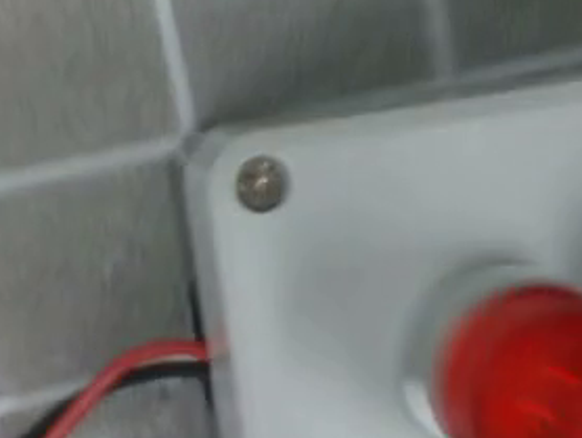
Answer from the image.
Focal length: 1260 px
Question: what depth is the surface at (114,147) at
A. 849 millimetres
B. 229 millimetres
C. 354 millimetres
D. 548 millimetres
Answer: B

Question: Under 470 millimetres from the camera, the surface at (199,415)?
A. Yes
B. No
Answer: A

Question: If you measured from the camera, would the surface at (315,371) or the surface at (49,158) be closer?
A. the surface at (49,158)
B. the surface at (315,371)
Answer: B

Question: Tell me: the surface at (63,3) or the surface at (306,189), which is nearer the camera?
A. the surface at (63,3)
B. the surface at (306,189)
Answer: B

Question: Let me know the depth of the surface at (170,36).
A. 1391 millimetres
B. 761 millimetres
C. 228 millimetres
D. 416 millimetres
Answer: C

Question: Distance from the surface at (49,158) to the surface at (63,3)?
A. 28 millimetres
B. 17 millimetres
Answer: A

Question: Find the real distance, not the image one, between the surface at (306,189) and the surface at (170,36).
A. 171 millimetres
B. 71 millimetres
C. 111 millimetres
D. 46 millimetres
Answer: B

